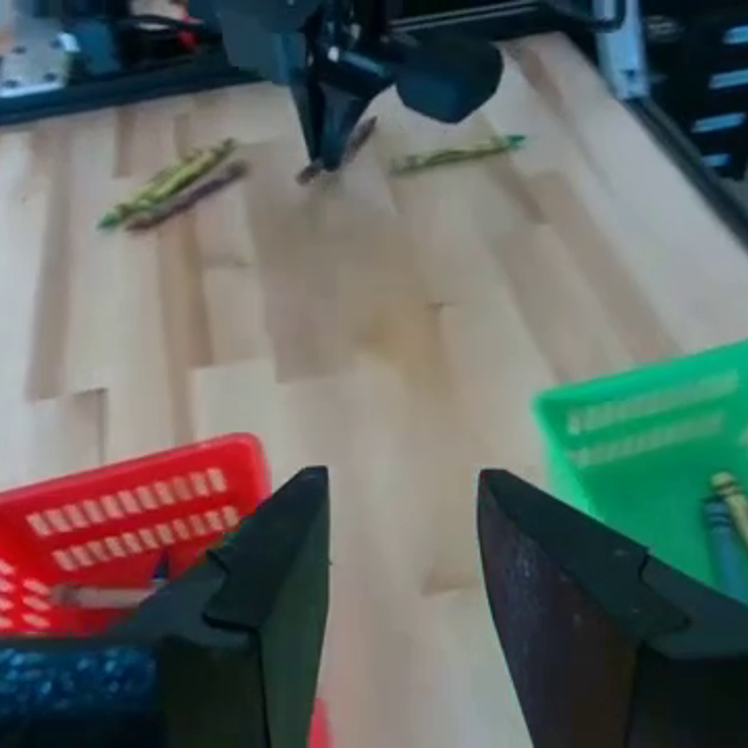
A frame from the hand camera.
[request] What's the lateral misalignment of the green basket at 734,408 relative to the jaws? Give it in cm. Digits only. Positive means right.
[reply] +15.5
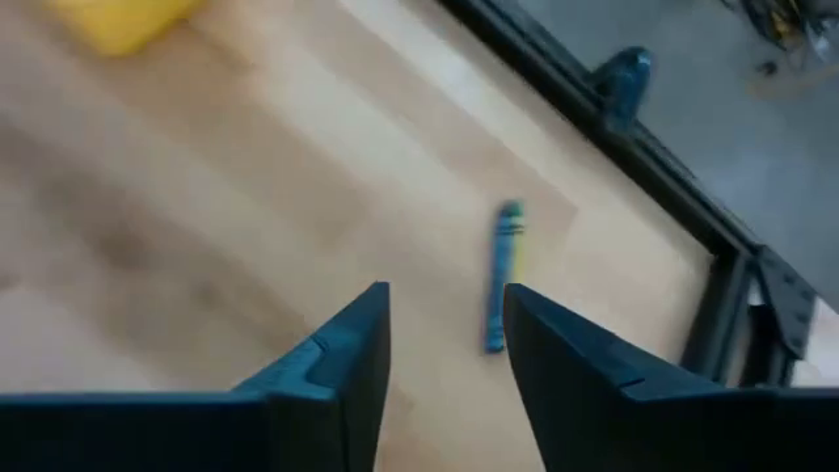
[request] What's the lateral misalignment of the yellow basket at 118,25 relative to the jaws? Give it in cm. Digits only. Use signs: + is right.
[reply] -14.1
